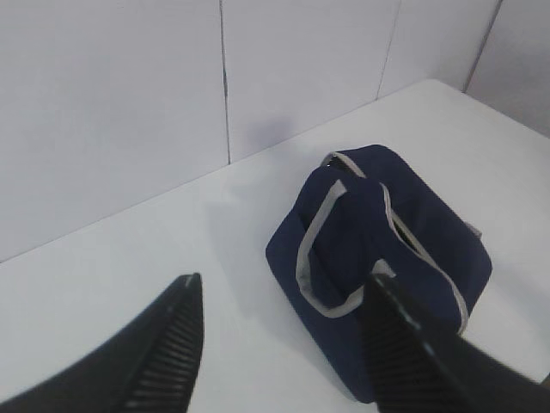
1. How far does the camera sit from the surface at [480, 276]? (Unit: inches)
16 inches
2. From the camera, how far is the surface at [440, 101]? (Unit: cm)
105 centimetres
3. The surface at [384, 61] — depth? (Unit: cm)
93 centimetres
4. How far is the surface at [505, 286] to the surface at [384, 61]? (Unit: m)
0.52 metres
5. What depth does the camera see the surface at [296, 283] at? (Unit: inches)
21 inches
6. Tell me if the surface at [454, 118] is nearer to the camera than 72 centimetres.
no
